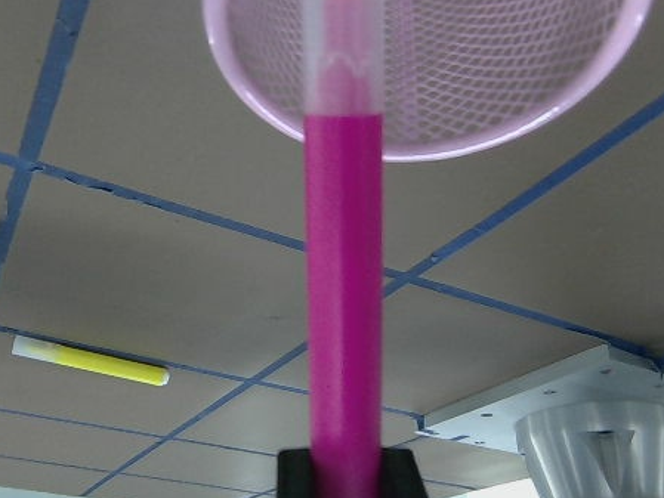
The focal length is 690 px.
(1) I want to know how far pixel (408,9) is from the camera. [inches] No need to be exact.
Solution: 8 inches
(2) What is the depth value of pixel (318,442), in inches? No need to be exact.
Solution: 5 inches
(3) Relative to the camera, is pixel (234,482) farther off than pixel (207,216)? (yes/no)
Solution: yes
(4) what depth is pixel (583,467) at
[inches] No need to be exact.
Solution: 24 inches
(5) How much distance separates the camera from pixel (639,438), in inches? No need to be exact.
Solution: 24 inches
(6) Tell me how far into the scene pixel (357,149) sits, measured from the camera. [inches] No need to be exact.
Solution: 5 inches
